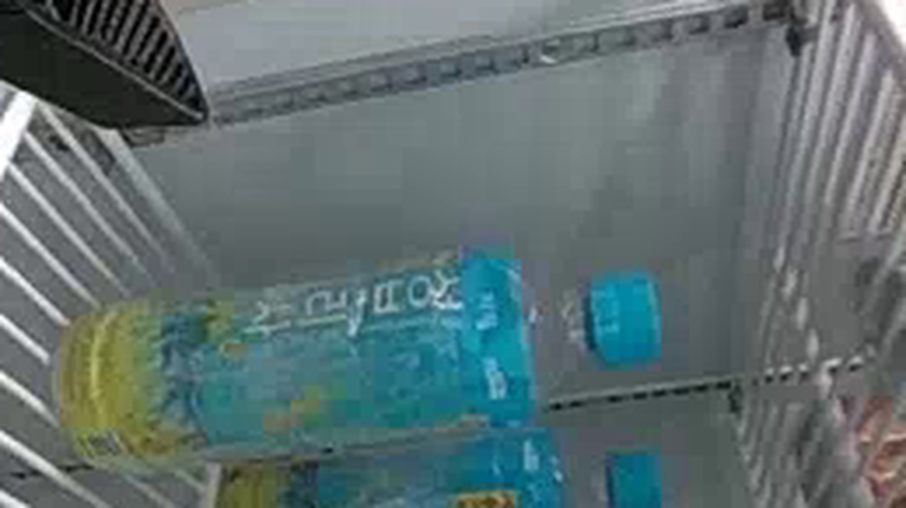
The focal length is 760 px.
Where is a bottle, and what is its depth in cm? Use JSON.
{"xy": [288, 369], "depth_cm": 24.7}
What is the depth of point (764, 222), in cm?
37.5
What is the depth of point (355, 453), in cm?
35.3
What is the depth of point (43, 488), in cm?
57.8
